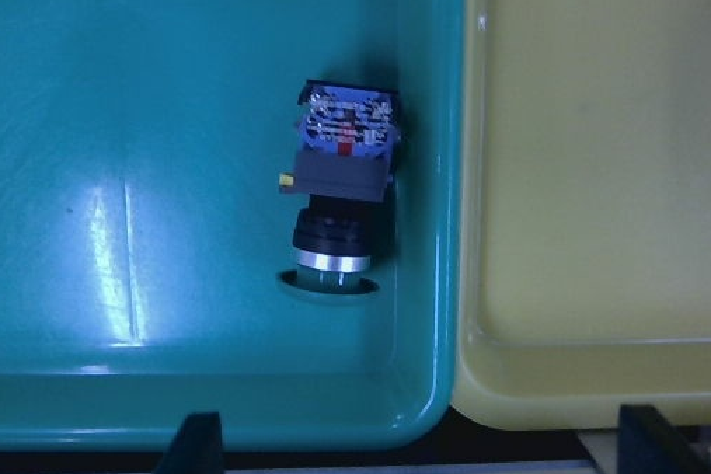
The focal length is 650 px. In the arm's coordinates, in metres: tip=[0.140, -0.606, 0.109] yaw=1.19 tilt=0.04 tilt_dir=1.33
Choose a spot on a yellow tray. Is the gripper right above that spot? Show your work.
Yellow tray: at (637, 215)
Going straight down, the gripper lands at: (386, 304)
Offset right in the image ≈ 0.103 m
Offset up in the image ≈ 0.034 m
Image right, in the arm's axes = (cos(yaw), sin(yaw)) = (cos(1.19), sin(1.19)) = (0.372, 0.928)
Image up, in the arm's axes = (-sin(yaw), cos(yaw)) = (-0.928, 0.372)
Move = offset right × image right + offset up × image up = 0.103 × (0.372, 0.928) + 0.034 × (-0.928, 0.372) = (0.007, 0.108) m
Goal = tip + move = (0.140, -0.606) + (0.007, 0.108) = (0.147, -0.498) m
Distance to move = √(0.007² + 0.108²) = 0.108 m
Lined up (within 0.02 m)? 0.108 ≥ 0.02, so no
